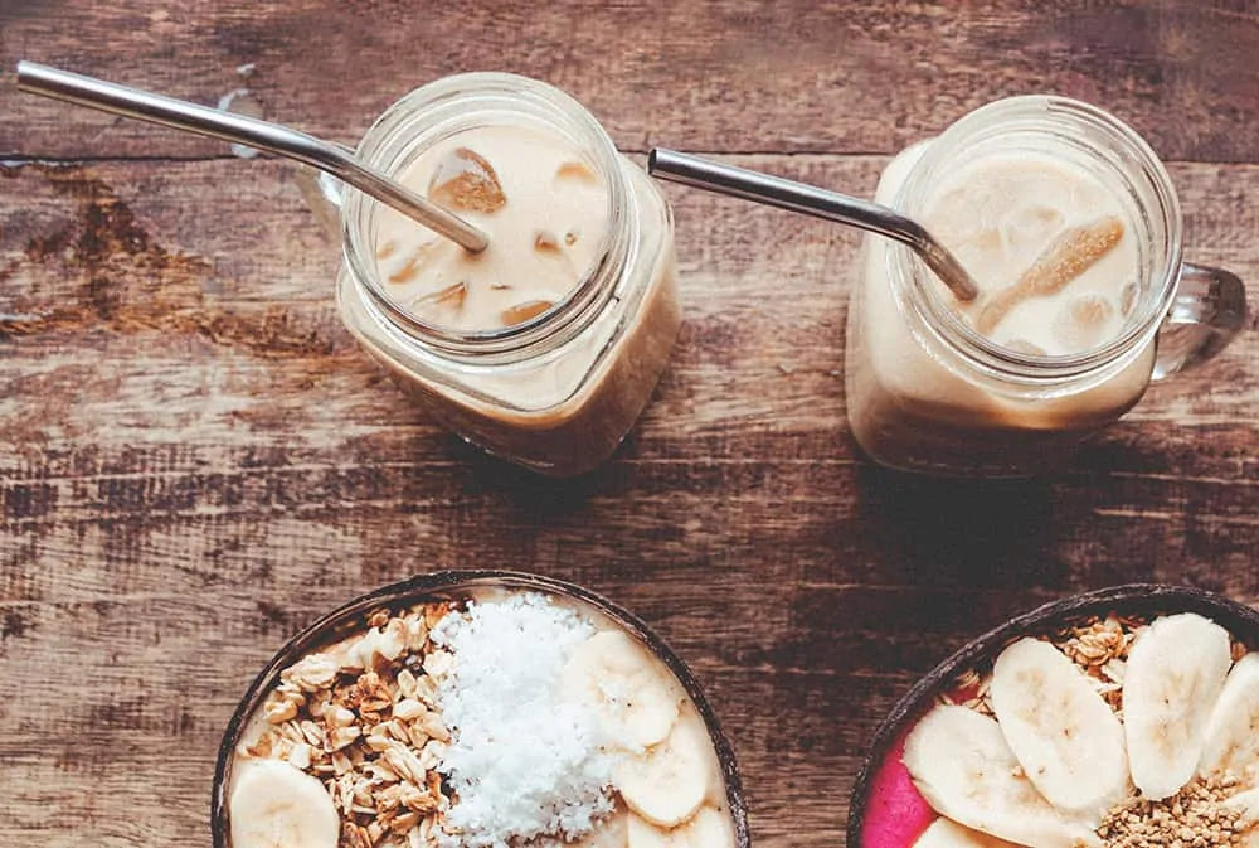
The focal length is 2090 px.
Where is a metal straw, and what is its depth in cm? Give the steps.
Pixel: (248, 137)
Edges: (22, 62), (486, 240)
Span in pixels = √((486 − 22)² + (240 − 62)²) = 497 px
Physical span ≈ 12.4 cm
Depth = focal length × physical span ÷ span in pixels = 2090 × 12.4 ÷ 497 = 52.1 cm
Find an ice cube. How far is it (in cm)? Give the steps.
Pixel: (466, 183)
Edges: (434, 170), (506, 198)
Span in pixels = √((506 − 434)² + (198 − 170)²) = 77 px
Physical span ≈ 2.1 cm
Depth = focal length × physical span ÷ span in pixels = 2090 × 2.1 ÷ 77 = 57.0 cm
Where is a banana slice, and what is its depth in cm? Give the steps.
Pixel: (1171, 698)
Edges: (1151, 799), (1191, 613)
Span in pixels = √((1191 − 1151)² + (799 − 613)²) = 190 px
Physical span ≈ 5.1 cm
Depth = focal length × physical span ÷ span in pixels = 2090 × 5.1 ÷ 190 = 56.1 cm
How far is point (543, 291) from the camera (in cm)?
55.4
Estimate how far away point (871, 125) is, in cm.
64.8
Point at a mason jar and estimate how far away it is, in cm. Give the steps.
Pixel: (548, 353)
Edges: (431, 85), (597, 463)
Span in pixels = √((597 − 431)² + (463 − 85)²) = 413 px
Physical span ≈ 11.2 cm
Depth = focal length × physical span ÷ span in pixels = 2090 × 11.2 ÷ 413 = 56.7 cm
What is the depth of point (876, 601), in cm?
64.0
